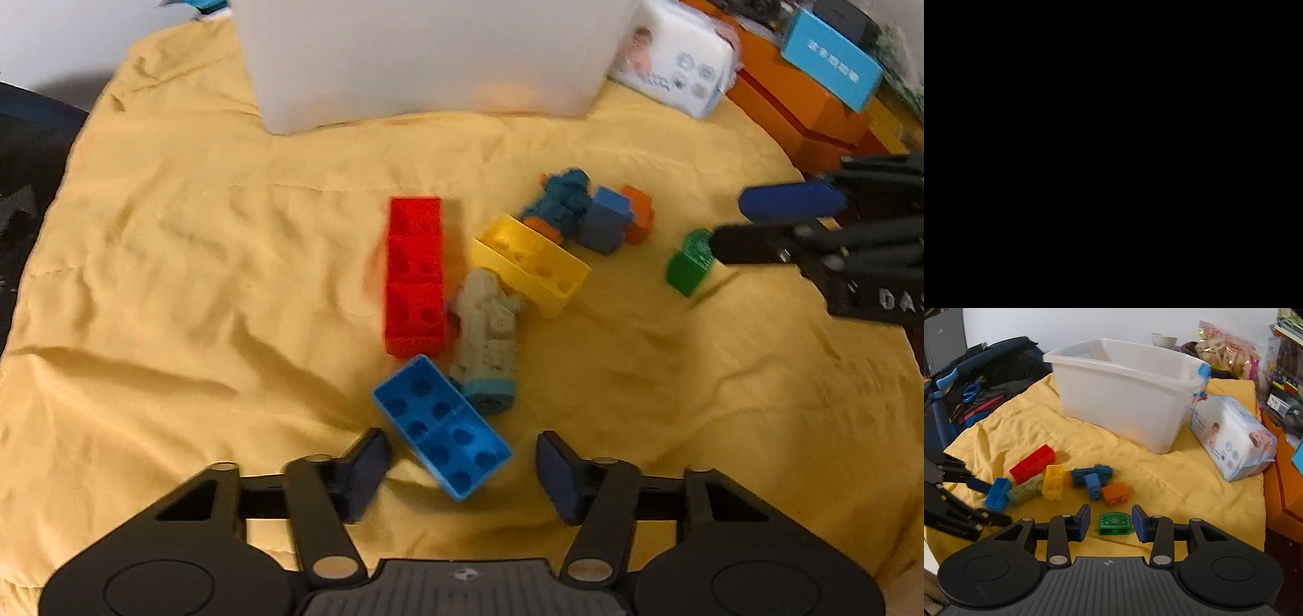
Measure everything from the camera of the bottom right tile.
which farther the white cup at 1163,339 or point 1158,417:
The white cup at 1163,339
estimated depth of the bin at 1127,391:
232 millimetres
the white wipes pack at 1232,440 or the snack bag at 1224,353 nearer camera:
The white wipes pack
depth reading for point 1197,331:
489 millimetres
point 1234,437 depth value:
221 millimetres
